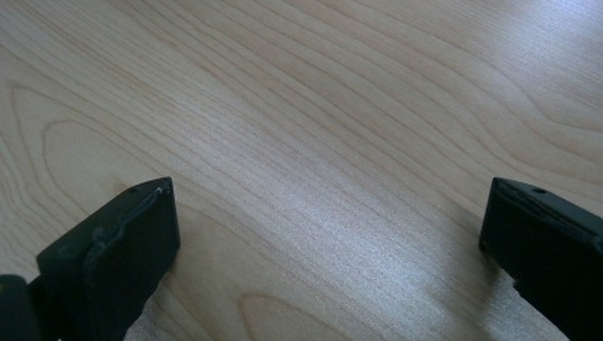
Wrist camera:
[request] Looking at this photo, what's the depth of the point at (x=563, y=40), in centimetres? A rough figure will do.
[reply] About 14 cm.
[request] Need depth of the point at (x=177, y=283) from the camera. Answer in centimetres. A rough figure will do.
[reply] About 9 cm.
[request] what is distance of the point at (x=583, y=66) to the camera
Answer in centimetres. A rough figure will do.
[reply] About 13 cm.
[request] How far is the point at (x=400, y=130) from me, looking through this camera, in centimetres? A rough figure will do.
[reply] About 12 cm.
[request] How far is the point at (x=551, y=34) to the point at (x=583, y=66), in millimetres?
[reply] About 20 mm.
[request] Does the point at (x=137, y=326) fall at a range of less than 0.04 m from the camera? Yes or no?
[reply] No.
